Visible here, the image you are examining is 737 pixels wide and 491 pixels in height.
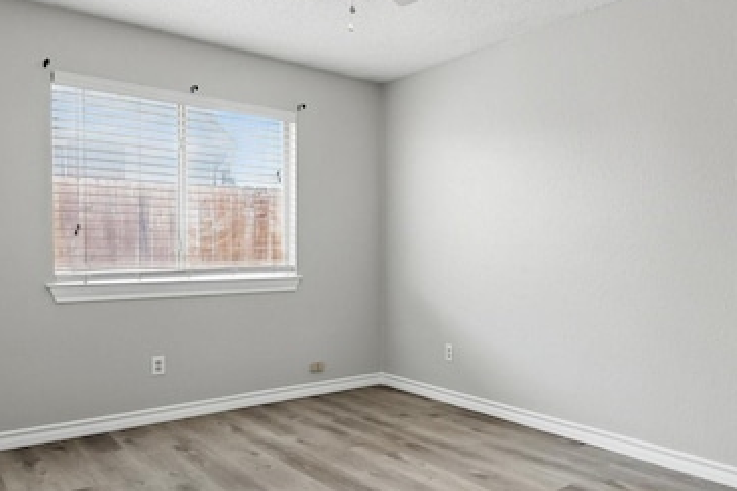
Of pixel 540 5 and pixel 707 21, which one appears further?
pixel 540 5

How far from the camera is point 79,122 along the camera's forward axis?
4032 mm

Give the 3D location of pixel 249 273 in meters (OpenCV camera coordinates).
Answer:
(-0.84, 0.21, 4.70)

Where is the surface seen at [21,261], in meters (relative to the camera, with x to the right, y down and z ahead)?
(-1.94, 0.10, 3.83)

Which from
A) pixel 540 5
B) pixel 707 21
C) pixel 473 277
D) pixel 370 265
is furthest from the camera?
pixel 370 265

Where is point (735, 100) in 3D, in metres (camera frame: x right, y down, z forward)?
(1.77, -0.70, 2.81)

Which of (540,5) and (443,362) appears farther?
(443,362)

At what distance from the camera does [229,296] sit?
4.55m

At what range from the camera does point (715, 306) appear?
2.89 metres

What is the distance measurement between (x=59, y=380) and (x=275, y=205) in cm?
182

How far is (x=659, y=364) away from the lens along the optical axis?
3.14 metres

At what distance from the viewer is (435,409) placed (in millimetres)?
4408

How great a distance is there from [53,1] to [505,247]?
120 inches

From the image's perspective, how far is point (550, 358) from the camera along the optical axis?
3.78 meters

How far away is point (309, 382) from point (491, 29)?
9.52 feet

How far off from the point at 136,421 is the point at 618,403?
2974mm

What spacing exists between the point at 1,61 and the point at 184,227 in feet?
4.46

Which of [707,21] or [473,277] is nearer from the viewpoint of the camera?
[707,21]

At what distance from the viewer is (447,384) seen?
4.61 metres

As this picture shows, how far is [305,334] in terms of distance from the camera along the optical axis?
4.90 meters

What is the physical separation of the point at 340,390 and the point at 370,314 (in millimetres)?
675

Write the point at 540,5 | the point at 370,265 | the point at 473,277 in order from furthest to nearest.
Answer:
1. the point at 370,265
2. the point at 473,277
3. the point at 540,5

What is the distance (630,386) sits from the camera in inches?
129
